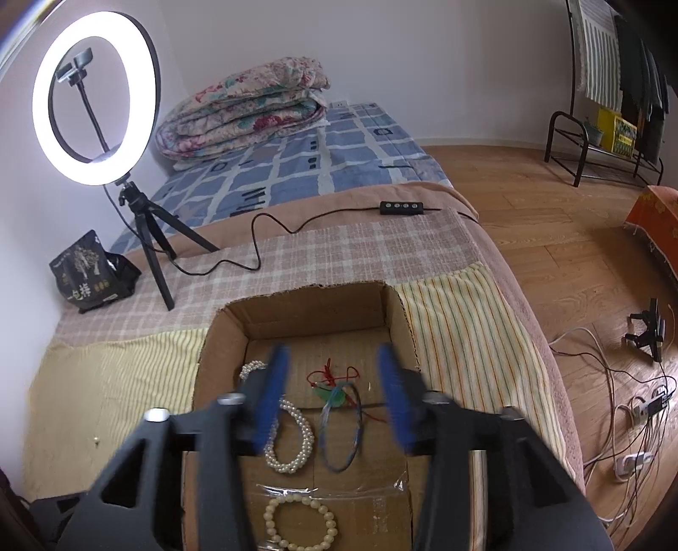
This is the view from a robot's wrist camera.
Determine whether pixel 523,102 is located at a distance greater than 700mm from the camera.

Yes

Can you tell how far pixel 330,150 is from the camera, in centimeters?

Maybe 68.4cm.

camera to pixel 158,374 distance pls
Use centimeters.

About 26.6cm.

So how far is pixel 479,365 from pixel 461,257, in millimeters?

My estimate is 146mm.

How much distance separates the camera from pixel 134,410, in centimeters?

Maybe 23.4cm.

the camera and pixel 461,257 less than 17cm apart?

No

